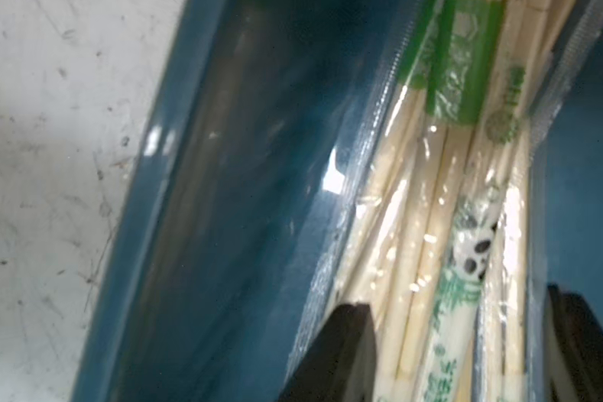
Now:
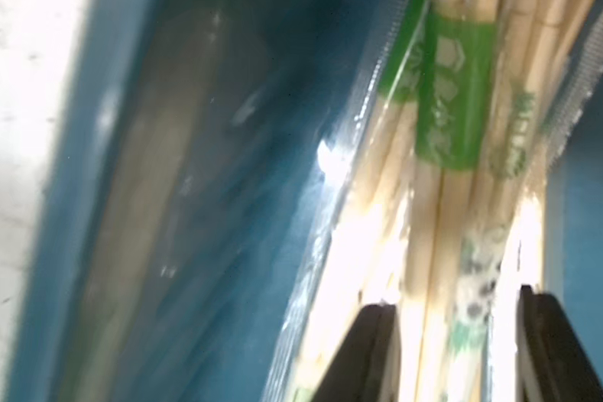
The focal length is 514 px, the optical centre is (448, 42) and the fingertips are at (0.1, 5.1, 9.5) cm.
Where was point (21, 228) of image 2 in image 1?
[78, 205]
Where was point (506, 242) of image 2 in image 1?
[502, 204]
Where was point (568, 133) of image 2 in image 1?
[550, 122]
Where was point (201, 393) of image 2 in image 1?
[225, 364]
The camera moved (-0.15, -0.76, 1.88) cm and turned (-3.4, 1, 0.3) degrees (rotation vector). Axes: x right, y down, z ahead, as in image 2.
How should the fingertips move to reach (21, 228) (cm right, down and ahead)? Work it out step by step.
In image 1: (78, 205)
Lens distortion: small
With the camera's turn undone = (78, 205) rotated by (3.4, -1, -0.3) degrees = (71, 176)
Parallax in y = 176 − 228 = -52 px
Pixels from centre = 176 − 42 = 134 px
Depth = (focal length × move down − pixels from centre × move ahead) ÷ parallax = (514 × (-0.76) − 134 × 1.88) ÷ (-52) = (-390.64 − 251.92) ÷ (-52) = -642.56 ÷ (-52) = 12.4 cm
Right of the camera ≈ -10.4 cm
Down from the camera ≈ 4.2 cm
From the fingertips = (right, down, depth) − fingertips = (-10.4, 4.2, 12.4) − (0.1, 5.1, 9.5) = (-10.5, -0.9, 2.9) cm
Between the fingers? no
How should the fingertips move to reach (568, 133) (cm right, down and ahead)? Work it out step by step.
In image 1: (550, 122)
Lens distortion: small
With the camera's turn undone = (550, 122) rotated by (3.4, -1, -0.3) degrees = (540, 90)
Parallax in y = 90 − 133 = -43 px
Pixels from centre = 90 − 42 = 48 px
Depth = (focal length × move down − pixels from centre × move ahead) ÷ parallax = (514 × (-0.76) − 48 × 1.88) ÷ (-43) = (-390.64 − 90.24) ÷ (-43) = -480.88 ÷ (-43) = 11.2 cm
Right of the camera = (x − centre x) × depth ÷ focal length = (568 − 448) × 11.2 ÷ 514 = 2.6 cm
Down from the camera = (y − centre y) × depth ÷ focal length = (133 − 42) × 11.2 ÷ 514 = 2.0 cm
From the fingertips = (right, down, depth) − fingertips = (2.6, 2.0, 11.2) − (0.1, 5.1, 9.5) = (2.5, -3.1, 1.7) cm
Between the fingers? no
